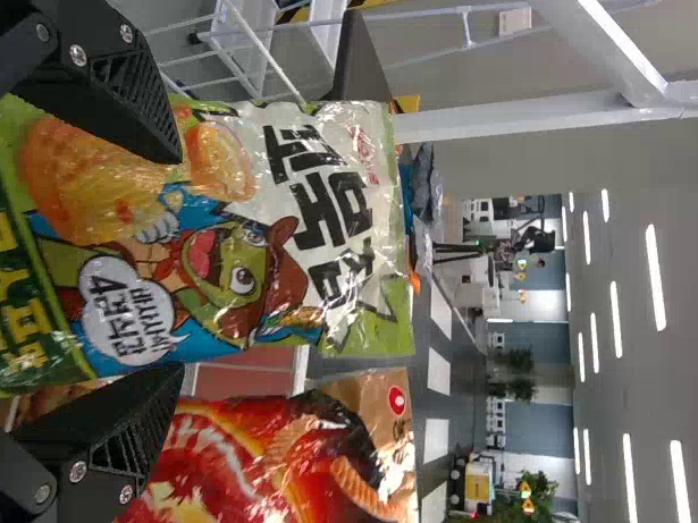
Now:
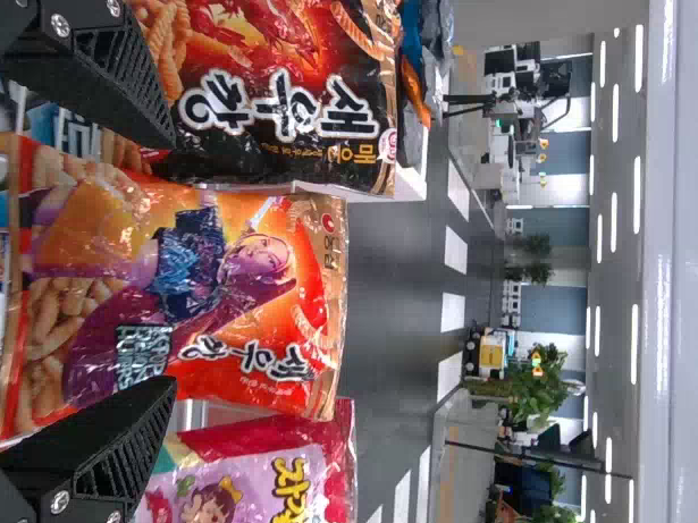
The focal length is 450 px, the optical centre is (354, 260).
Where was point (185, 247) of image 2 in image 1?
out of view
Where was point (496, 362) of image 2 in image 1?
[483, 495]
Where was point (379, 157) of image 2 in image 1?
out of view
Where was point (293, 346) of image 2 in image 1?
out of view
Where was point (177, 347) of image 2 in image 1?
out of view
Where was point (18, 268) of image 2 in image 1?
out of view
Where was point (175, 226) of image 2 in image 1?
out of view
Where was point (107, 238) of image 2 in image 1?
out of view
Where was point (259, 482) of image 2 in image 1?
out of view
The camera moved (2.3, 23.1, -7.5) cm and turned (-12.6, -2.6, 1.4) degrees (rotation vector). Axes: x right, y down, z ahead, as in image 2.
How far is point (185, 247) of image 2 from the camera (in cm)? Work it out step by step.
Match in image 1: out of view, so can't triangulate
Depth by eye ~ 27.4 cm
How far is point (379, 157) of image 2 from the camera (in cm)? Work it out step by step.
Match in image 1: out of view, so can't triangulate
Depth by eye ~ 32.3 cm
